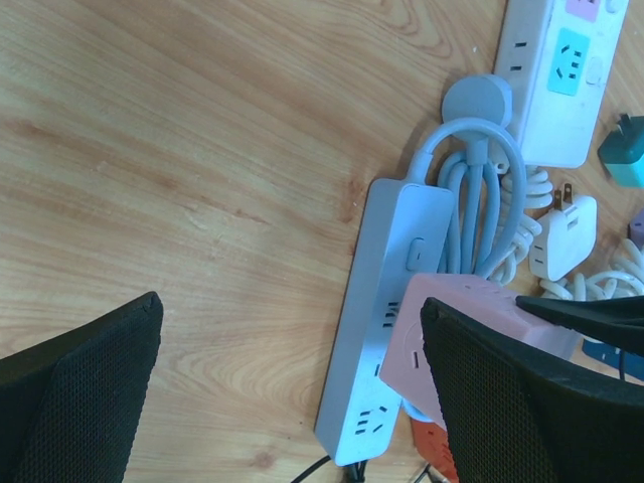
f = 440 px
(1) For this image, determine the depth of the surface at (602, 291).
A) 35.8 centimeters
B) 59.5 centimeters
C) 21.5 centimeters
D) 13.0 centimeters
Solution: A
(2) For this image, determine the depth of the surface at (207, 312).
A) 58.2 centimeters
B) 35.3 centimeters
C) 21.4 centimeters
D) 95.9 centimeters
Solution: C
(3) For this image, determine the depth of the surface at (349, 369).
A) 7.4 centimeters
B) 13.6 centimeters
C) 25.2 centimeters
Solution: C
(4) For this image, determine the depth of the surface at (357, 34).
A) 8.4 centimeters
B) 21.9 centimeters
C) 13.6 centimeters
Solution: B
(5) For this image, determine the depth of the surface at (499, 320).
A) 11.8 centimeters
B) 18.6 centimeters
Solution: B
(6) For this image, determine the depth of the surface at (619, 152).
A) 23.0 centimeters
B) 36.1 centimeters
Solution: B
